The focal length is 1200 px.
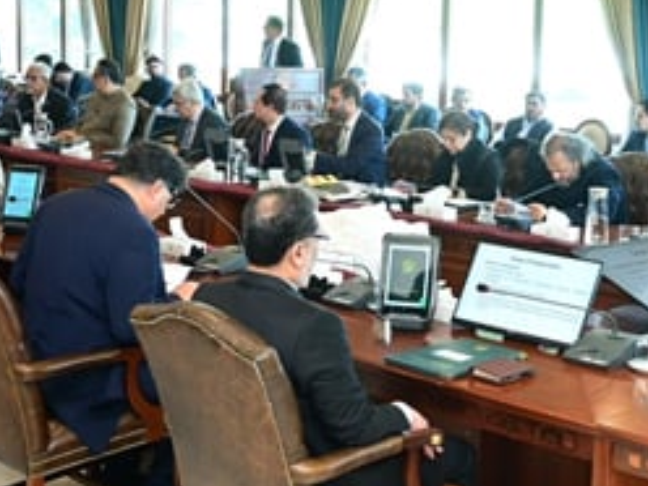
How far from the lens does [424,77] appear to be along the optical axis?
1132cm

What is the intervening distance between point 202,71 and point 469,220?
28.0 ft

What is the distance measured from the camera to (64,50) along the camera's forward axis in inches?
617

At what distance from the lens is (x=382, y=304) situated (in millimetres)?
3529

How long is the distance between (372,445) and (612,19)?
690cm

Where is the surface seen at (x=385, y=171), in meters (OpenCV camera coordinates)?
(0.38, -0.45, 7.44)

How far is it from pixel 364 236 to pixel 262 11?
9.01 metres

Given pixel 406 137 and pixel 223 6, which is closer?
pixel 406 137

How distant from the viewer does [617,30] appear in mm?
8927

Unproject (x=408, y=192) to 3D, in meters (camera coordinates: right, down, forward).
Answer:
(0.46, -0.27, 6.44)

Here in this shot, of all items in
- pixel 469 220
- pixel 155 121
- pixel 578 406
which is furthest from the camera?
pixel 155 121

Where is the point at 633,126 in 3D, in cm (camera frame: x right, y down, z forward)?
(225, -84, 853)

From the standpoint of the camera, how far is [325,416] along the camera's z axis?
2680mm

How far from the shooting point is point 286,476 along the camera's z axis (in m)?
2.63

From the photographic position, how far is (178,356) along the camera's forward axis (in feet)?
9.10

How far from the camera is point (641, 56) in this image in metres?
8.80

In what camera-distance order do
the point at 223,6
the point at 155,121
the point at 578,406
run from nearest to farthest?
1. the point at 578,406
2. the point at 155,121
3. the point at 223,6

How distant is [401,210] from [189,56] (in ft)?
27.8

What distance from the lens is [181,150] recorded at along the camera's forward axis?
27.1 feet

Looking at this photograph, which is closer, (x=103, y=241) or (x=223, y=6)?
(x=103, y=241)

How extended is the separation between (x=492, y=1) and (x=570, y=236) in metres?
5.89

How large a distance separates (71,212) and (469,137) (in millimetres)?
3673

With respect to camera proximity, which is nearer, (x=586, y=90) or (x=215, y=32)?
(x=586, y=90)
